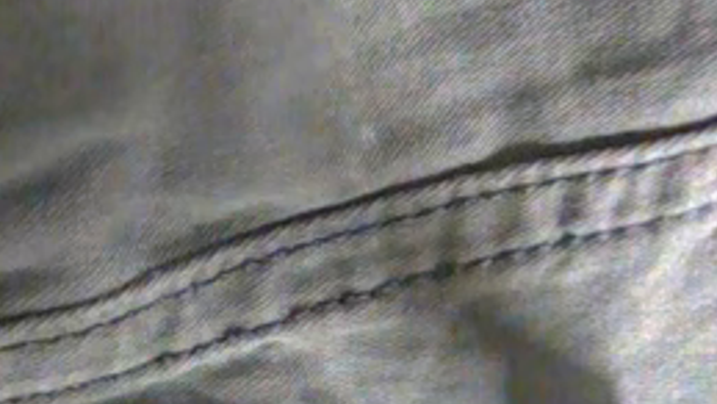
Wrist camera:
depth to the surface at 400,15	9.7 cm.
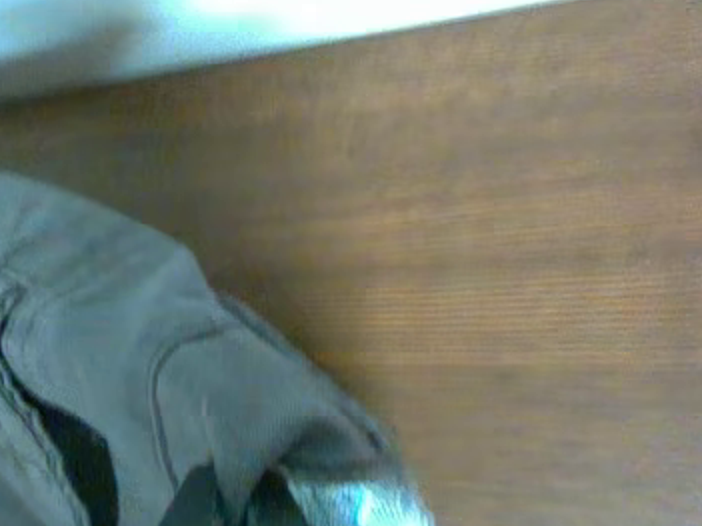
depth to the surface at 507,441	25.5 cm.
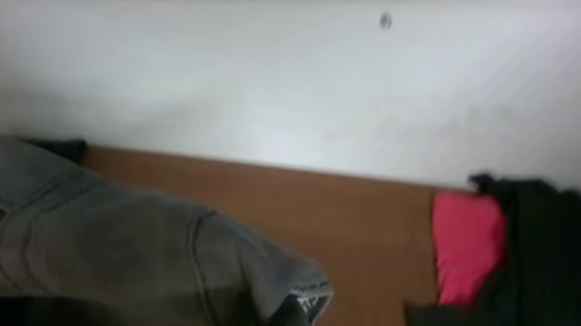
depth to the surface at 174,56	73.4 cm.
